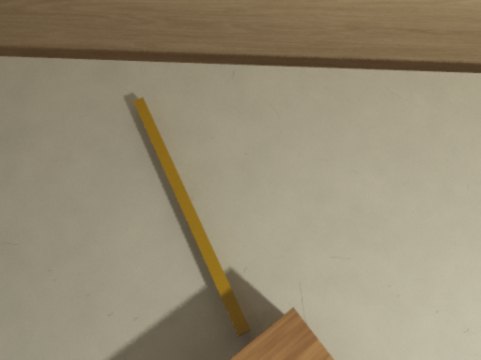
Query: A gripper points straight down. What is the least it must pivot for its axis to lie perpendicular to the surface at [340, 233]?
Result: 0°.
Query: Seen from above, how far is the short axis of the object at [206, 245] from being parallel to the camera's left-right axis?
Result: 26°.
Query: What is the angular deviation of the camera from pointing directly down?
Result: 24°.
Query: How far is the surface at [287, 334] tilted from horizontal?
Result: 0°.
